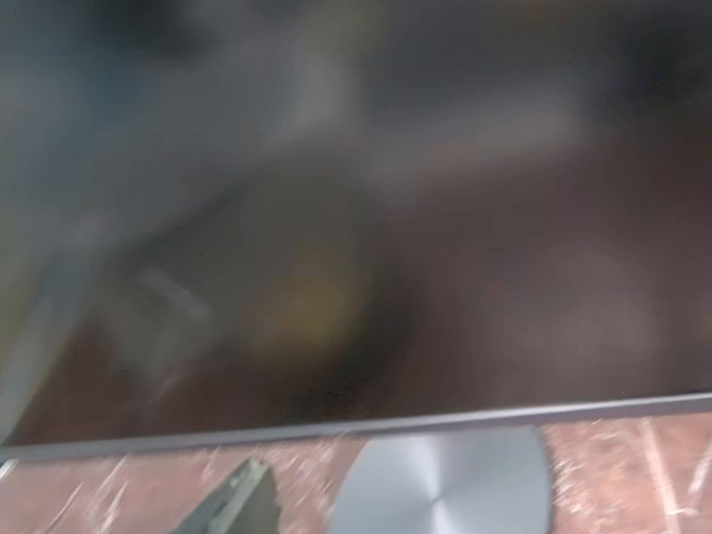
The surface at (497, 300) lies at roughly 0.257 metres from the camera.
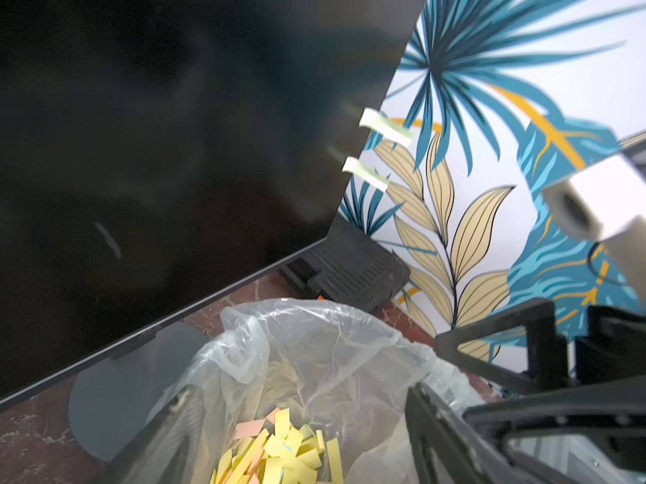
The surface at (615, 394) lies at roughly 0.097 metres from the camera.
